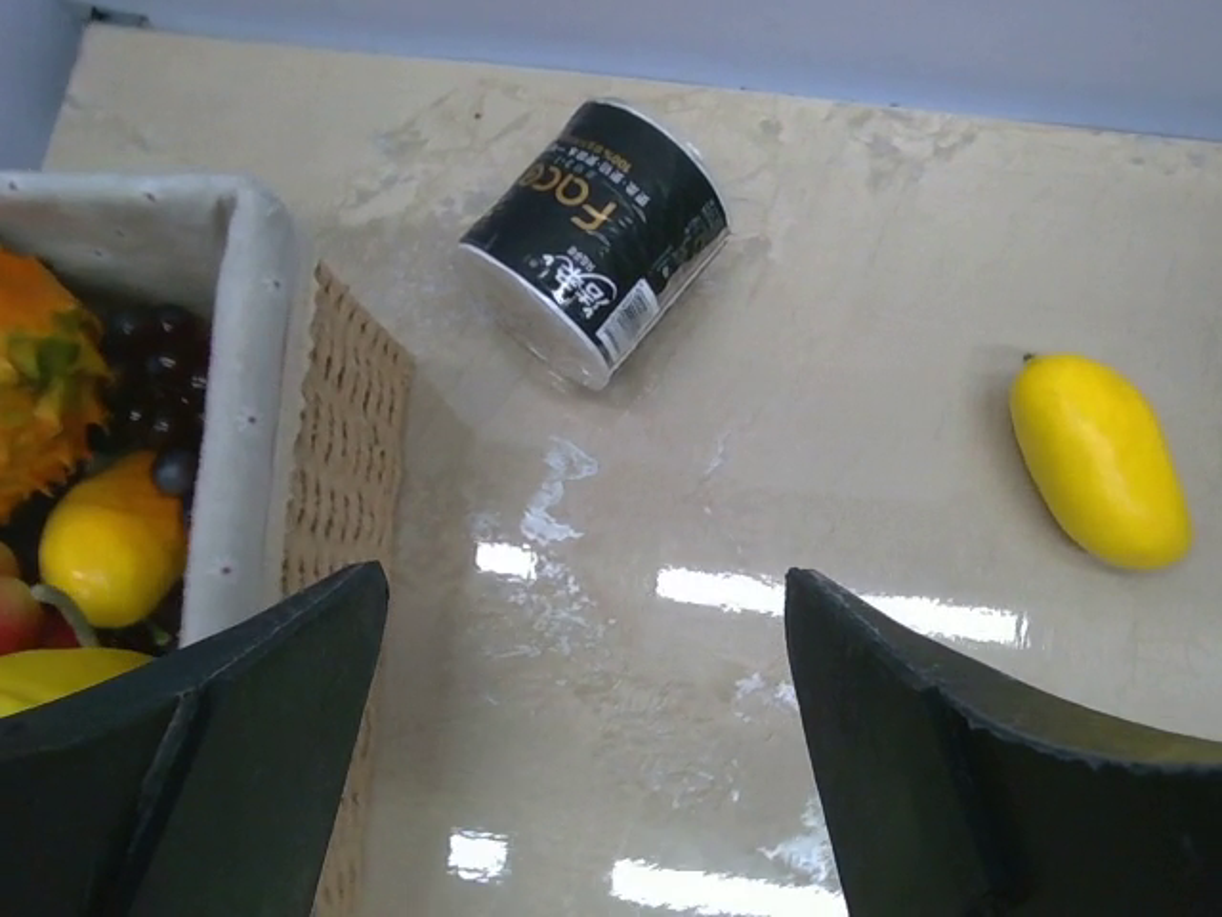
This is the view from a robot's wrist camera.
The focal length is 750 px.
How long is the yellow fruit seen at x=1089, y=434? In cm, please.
11.2cm

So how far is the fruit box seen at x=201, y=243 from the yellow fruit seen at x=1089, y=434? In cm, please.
39.8cm

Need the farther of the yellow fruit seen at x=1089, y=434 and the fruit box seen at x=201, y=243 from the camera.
the yellow fruit

